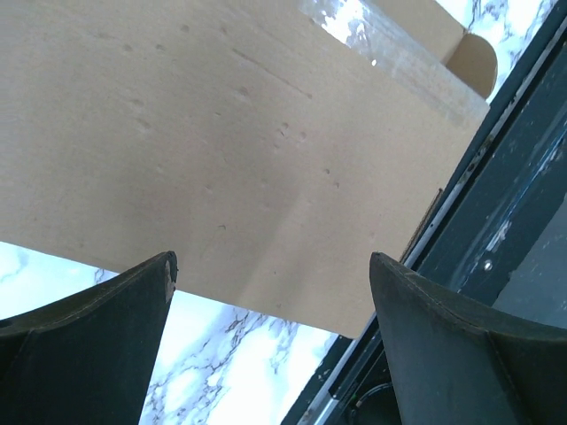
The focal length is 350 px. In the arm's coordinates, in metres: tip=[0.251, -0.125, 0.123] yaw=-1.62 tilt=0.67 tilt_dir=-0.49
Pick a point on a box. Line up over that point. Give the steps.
Box: pixel (213, 132)
Spot straight below the gripper: (246, 227)
Error right in the image ≈ -0.015 m
Error up in the image ≈ 0.051 m
Image right, in the arm's axes = (cos(yaw), sin(yaw)) = (cos(-1.62), sin(-1.62)) = (-0.049, -0.999)
Image up, in the arm's axes = (-sin(yaw), cos(yaw)) = (0.999, -0.049)
Move = error right × image right + error up × image up = -0.015 × (-0.049, -0.999) + 0.051 × (0.999, -0.049) = (0.052, 0.012) m
Target = tip + move = (0.251, -0.125) + (0.052, 0.012) = (0.303, -0.113) m
Length of the move = √(0.052² + 0.012²) = 0.053 m
Lined up before moving (within 0.02 m)? 0.053 ≥ 0.02, so no
